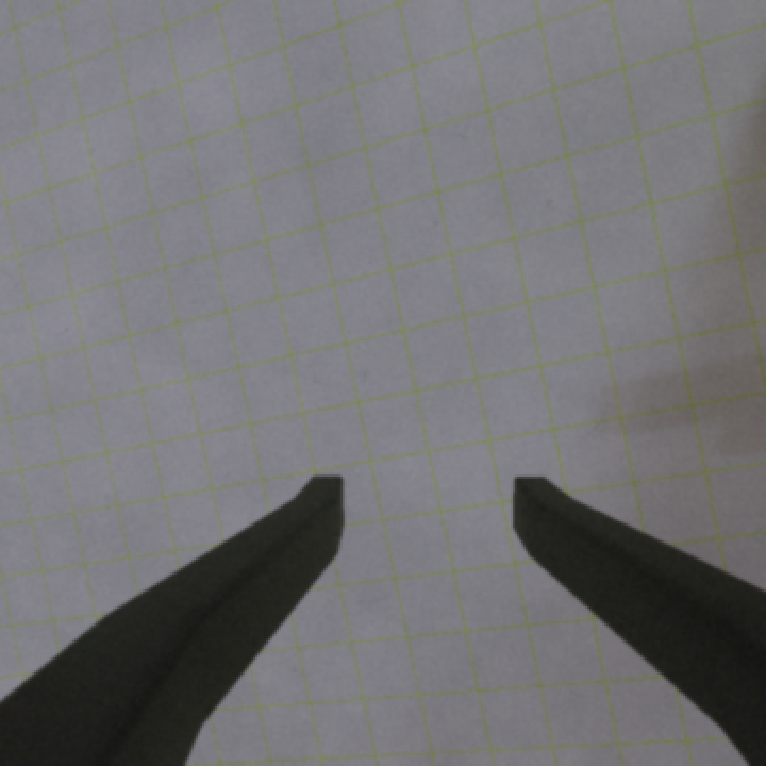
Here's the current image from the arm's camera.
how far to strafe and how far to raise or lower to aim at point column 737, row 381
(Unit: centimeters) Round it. 9 cm right, 3 cm up.
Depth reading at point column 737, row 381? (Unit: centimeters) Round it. About 19 cm.
